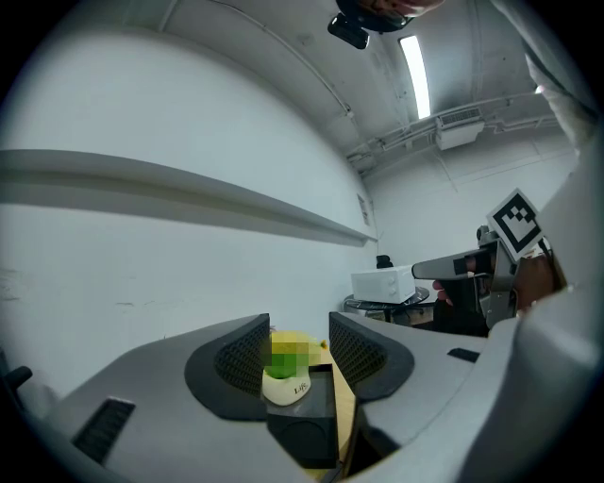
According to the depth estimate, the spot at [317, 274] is 1.2 metres from the camera.
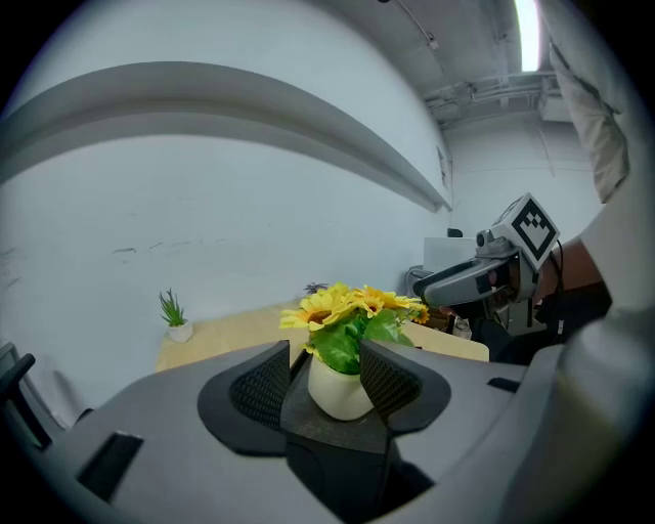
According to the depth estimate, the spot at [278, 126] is 0.5 metres from the camera.
